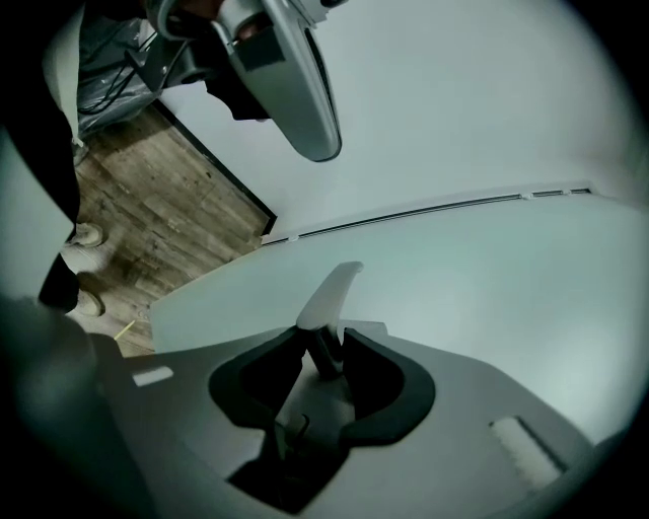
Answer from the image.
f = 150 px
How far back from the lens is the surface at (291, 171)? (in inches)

32.8 in, roughly.

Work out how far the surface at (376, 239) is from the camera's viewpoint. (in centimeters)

Close to 64.2 cm.

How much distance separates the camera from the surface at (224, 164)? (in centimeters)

That's 84.9 cm.

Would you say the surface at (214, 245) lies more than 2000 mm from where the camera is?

no

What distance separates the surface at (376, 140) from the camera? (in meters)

Approximately 0.566 m.

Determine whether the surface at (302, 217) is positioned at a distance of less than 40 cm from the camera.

no

